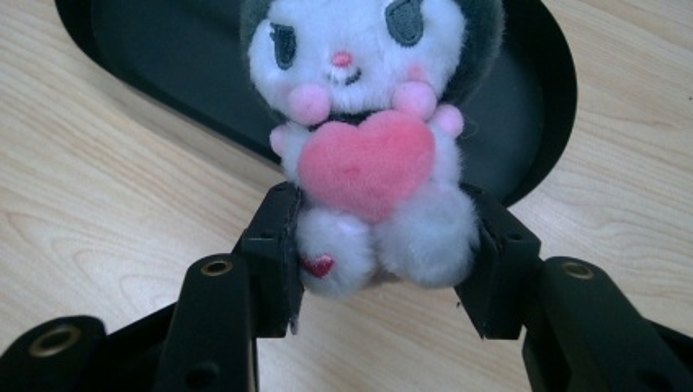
Q: Does the spot at pixel (610, 48) or the plush toy located at (368, 154) sit farther from the camera?
A: the spot at pixel (610, 48)
Q: Identify the one closer to the camera: the spot at pixel (610, 249) or the spot at pixel (273, 267).
A: the spot at pixel (273, 267)
Q: does the camera sit more than 9 centimetres from the spot at pixel (517, 62)
A: yes
Q: How far from the spot at pixel (456, 330) is the spot at pixel (273, 267) (cm)?
A: 14.8 centimetres
Q: Find the depth of the spot at pixel (646, 224). In cm, please.
A: 20.0 centimetres
Q: I'd like the distance from the camera to the spot at pixel (456, 330). In cm, please.
A: 18.8 centimetres
Q: Is the spot at pixel (401, 343) more than 10 centimetres from where the picture was taken?
A: yes
